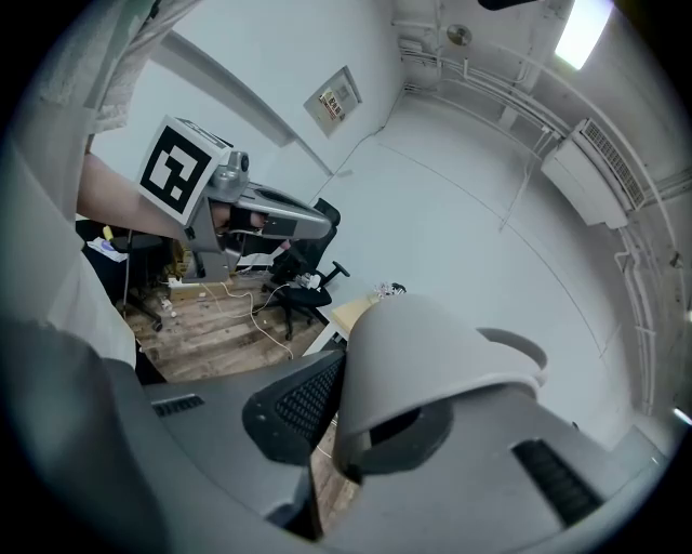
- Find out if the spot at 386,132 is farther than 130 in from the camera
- no
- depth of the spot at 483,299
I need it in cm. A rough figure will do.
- approx. 124 cm
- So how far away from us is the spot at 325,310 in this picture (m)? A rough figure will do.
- approx. 1.80 m
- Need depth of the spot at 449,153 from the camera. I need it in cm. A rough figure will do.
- approx. 130 cm
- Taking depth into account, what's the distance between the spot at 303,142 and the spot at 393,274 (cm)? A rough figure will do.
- approx. 148 cm
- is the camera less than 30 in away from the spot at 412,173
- no
